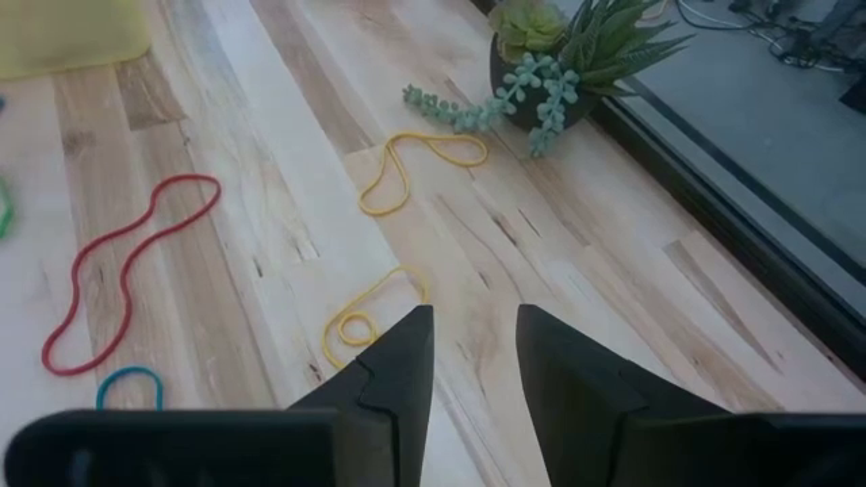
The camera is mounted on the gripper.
Which direction, left or right, in the camera's frame, would you tell someone to slide the small potted plant at (560, 60) so it sits level with the gripper side to side? Answer: left
On which side of the small potted plant at (560, 60), right or left as the camera sees it, should a brace go so it doesn't tip when the gripper pulls it sideways? Answer: left
